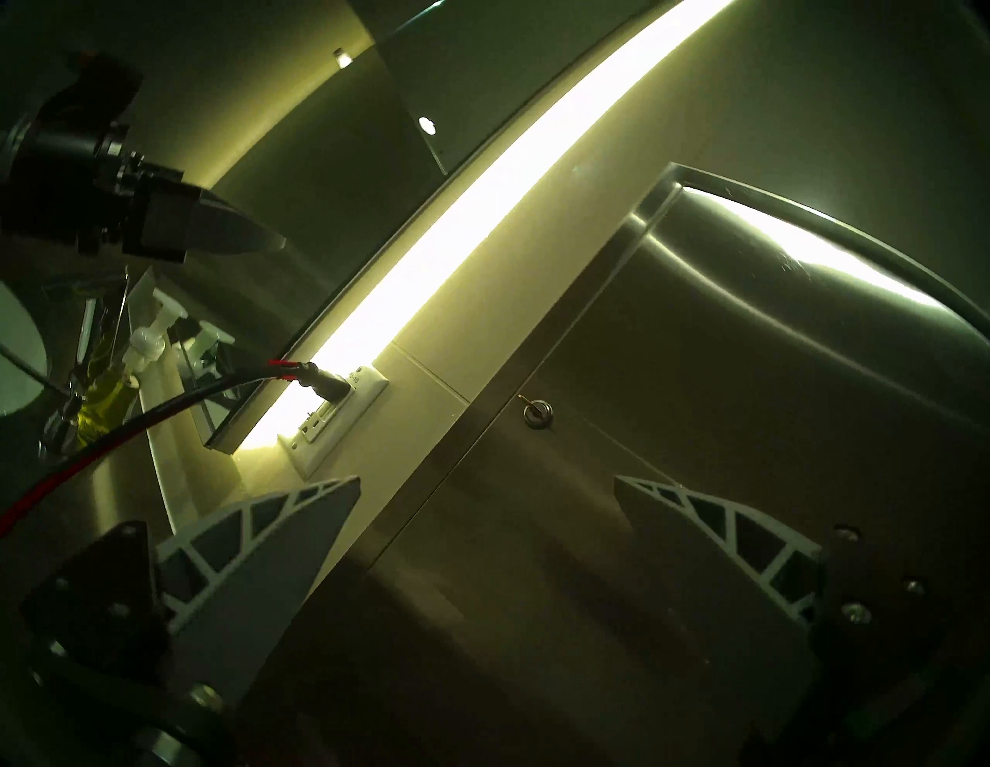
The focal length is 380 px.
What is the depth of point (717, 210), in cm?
29.9
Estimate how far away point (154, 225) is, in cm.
15.0
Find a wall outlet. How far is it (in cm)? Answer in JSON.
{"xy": [325, 427], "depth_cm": 34.8}
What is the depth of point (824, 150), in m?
0.288
